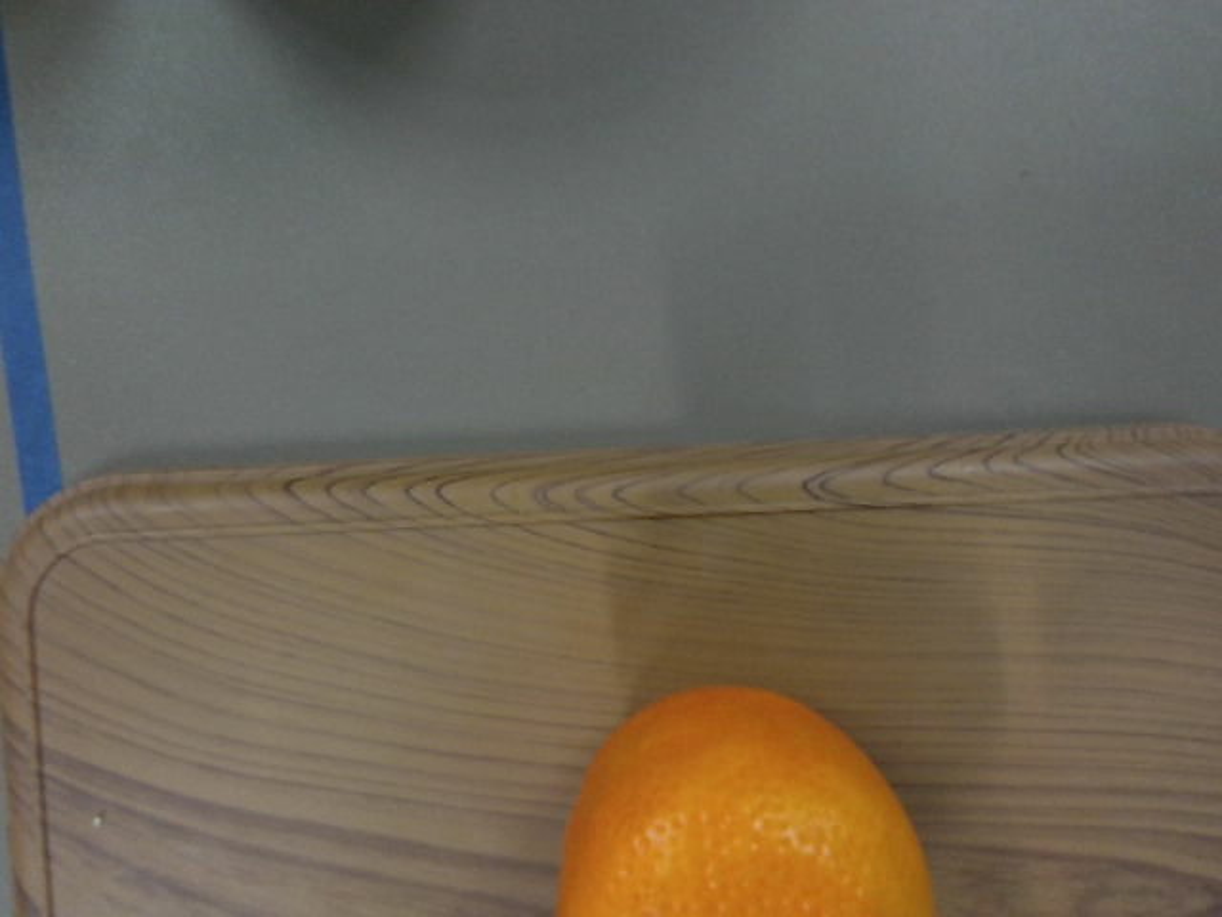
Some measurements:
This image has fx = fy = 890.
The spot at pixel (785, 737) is 4.6 cm above the table.
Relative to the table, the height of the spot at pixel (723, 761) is 5.1 cm.
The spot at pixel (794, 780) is 5.4 cm above the table.
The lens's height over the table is 20.8 cm.
